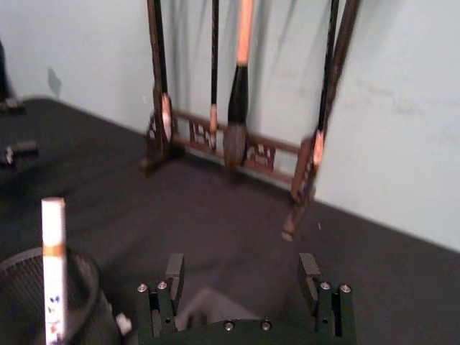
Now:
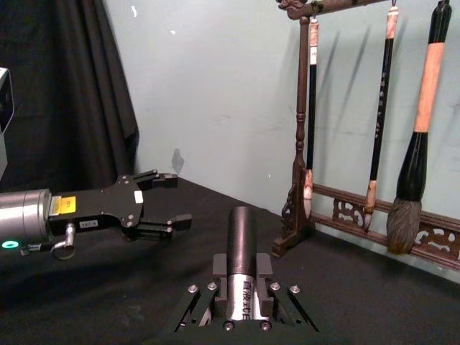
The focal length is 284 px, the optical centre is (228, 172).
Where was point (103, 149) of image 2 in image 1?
out of view
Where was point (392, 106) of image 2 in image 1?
[237, 35]
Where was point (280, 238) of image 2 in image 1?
[146, 159]
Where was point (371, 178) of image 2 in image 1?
[212, 103]
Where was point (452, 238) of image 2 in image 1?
[269, 152]
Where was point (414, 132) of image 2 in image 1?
[237, 63]
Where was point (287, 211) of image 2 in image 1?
[151, 134]
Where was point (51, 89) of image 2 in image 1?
out of view
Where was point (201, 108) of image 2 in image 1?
[67, 21]
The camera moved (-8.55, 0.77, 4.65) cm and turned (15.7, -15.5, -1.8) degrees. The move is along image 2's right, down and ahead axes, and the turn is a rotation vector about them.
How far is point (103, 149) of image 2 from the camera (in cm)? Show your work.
Match in image 1: out of view, so can't triangulate
Depth by eye ≈ 89.7 cm
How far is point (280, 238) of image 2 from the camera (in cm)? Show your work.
Match in image 1: (146, 159)
Lens distortion: small
With the camera's turn undone = (146, 159) rotated by (-15.7, 15.5, 1.8) degrees = (224, 236)
Disparity in x = 224 - 280 = -56 px
Pixels from centre = 224 - 228 = -4 px
Depth = (focal length * move right - pixels from centre * move ahead) / disparity = (284 * (-8.55) - (-4) * 4.65) / (-56) = (-2428.2 - (-18.6)) / (-56) = -2409.6 / (-56) = 43.0 cm
